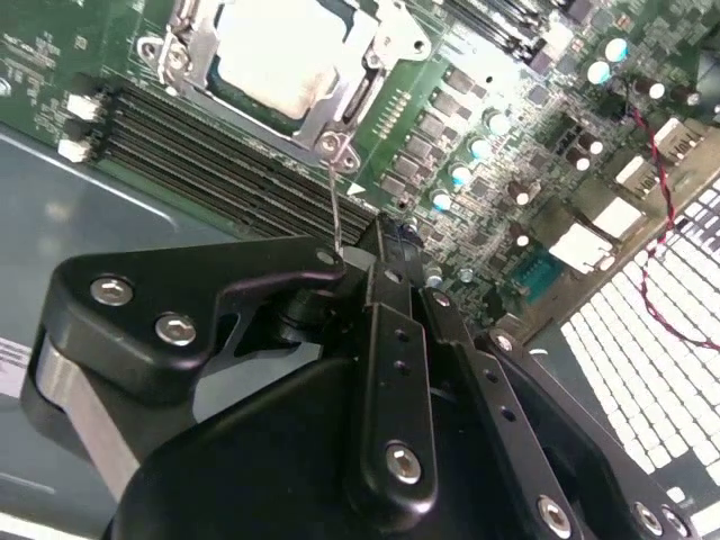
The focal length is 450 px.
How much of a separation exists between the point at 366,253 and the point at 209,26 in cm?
11.2

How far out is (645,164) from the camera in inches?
7.23

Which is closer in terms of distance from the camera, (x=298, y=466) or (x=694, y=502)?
(x=298, y=466)

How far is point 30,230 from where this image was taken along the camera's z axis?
214mm

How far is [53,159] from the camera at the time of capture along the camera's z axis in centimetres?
19.9

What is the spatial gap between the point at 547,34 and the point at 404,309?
120mm

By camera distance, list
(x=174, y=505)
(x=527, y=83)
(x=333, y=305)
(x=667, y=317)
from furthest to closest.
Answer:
(x=527, y=83), (x=667, y=317), (x=333, y=305), (x=174, y=505)

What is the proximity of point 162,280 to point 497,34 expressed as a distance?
159 mm

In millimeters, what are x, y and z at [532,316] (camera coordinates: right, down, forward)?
(87, 24, 221)

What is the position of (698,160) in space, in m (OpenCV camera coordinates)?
(0.134, -0.042, 0.174)

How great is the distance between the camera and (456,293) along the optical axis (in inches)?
9.43

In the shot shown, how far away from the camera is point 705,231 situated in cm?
15.9

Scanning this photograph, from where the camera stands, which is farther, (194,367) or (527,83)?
(527,83)

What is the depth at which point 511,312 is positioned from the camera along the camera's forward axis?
219 millimetres

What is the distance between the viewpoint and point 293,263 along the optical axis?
0.332 feet

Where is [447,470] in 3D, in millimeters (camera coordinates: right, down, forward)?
(15, 33, 73)

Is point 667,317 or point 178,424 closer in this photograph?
point 178,424

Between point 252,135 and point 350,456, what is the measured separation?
0.164 meters

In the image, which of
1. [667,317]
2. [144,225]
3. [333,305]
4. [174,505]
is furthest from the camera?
[144,225]

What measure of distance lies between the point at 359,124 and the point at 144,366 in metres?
0.153

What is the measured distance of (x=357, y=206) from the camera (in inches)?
8.35

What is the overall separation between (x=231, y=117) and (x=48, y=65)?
7.7cm

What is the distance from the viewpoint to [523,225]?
21.7cm
